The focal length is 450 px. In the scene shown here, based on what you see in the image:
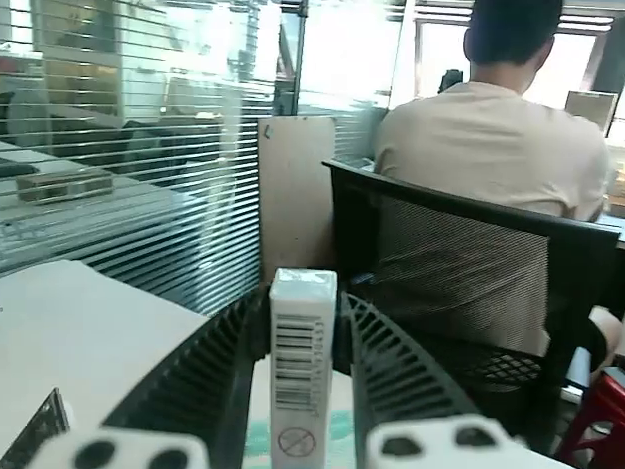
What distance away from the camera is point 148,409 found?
0.273ft

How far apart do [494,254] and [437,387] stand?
72.8cm

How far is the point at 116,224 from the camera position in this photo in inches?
41.32

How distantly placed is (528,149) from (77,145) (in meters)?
0.874

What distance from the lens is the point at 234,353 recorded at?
9.8 cm

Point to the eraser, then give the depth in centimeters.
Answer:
[303, 378], 13.0 centimeters

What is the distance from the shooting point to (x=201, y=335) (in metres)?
0.102

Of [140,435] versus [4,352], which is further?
[4,352]

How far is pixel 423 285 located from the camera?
83.9cm

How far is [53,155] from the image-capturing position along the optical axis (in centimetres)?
89.3

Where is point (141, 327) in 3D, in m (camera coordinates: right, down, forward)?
(-0.240, 0.131, 0.643)

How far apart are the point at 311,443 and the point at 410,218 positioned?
70.9 centimetres

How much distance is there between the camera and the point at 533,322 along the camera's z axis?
0.786 metres

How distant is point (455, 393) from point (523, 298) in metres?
0.768

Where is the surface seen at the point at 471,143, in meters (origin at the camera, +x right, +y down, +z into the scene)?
(0.298, -0.171, 0.838)

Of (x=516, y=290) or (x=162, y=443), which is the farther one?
(x=516, y=290)

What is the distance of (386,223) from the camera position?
2.829 ft

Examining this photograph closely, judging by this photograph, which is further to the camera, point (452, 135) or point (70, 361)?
point (452, 135)
